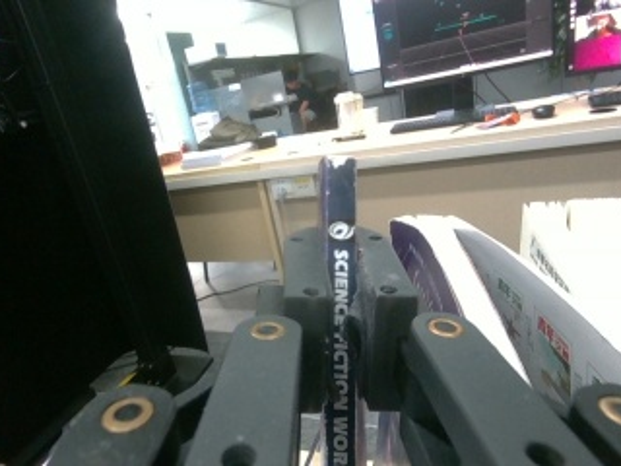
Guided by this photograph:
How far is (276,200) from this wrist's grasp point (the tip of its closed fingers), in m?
1.498

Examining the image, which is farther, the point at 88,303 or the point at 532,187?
the point at 88,303

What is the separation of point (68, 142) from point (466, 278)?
1.353 meters

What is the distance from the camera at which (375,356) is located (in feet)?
0.263

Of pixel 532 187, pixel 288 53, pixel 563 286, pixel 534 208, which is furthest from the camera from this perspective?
pixel 288 53

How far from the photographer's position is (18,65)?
3.814ft

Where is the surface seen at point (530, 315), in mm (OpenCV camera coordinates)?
(87, 33, 170)

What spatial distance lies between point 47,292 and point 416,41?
1.564m

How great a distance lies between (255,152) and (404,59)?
696 mm

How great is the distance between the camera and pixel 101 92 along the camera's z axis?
1.203 meters

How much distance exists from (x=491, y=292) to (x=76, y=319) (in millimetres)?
1517

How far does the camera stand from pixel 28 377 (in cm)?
125.2

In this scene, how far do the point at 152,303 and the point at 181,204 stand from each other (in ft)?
1.498

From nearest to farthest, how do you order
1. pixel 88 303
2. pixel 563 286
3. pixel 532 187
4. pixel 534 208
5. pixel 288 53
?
pixel 563 286, pixel 534 208, pixel 532 187, pixel 88 303, pixel 288 53

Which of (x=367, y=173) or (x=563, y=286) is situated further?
(x=367, y=173)

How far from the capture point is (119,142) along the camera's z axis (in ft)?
4.108

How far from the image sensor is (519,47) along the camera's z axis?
151.7 cm

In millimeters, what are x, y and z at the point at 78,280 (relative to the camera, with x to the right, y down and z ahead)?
(-794, 163, 1410)

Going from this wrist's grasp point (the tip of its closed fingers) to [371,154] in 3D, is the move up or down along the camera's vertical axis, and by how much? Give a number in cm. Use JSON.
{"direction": "up", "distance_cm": 26.6}

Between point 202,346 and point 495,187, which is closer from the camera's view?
point 495,187

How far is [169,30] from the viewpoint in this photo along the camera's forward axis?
418.4 cm

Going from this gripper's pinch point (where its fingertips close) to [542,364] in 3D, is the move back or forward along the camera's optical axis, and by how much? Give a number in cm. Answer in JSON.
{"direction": "forward", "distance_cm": 5.7}

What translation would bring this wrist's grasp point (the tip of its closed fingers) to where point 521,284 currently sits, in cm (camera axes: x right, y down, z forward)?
(8.0, 1.4, 6.0)

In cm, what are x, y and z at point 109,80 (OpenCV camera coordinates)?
(-57.7, -43.7, 118.5)

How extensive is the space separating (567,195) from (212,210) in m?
1.246

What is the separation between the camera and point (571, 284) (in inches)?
6.38

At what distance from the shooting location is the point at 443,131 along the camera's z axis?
1.447m
